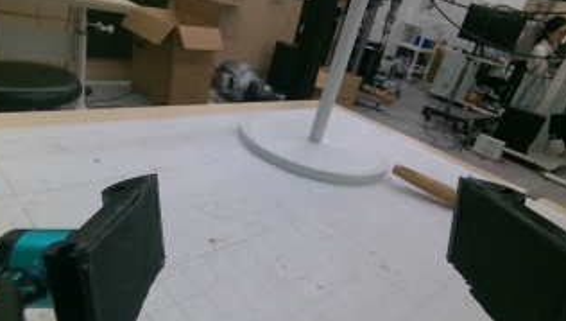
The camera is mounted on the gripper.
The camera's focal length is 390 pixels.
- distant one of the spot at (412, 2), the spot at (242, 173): the spot at (412, 2)
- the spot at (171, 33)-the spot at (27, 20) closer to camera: the spot at (27, 20)
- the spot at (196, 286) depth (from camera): 25 cm
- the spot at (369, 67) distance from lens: 385 cm
